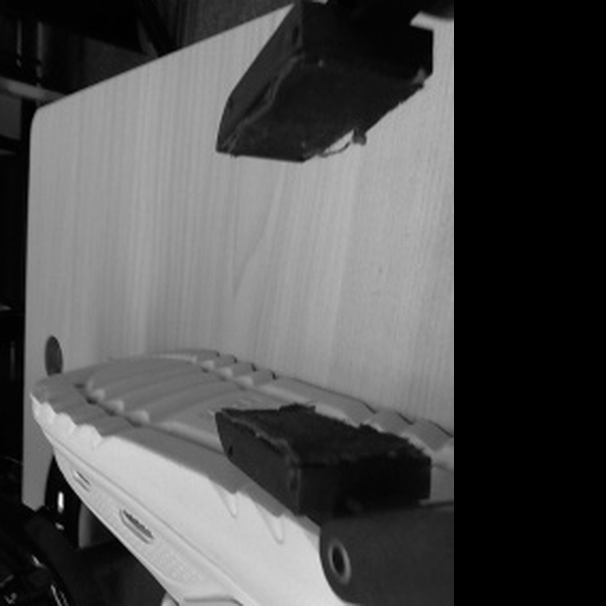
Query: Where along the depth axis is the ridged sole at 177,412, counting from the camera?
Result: 187 millimeters.
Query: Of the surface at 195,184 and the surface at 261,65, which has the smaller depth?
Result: The surface at 261,65.
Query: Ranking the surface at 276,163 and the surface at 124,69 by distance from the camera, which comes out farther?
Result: The surface at 124,69.
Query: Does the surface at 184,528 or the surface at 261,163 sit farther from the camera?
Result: The surface at 261,163.
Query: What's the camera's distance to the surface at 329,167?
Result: 218 millimeters.
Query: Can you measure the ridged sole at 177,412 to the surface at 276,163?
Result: 136 millimeters.
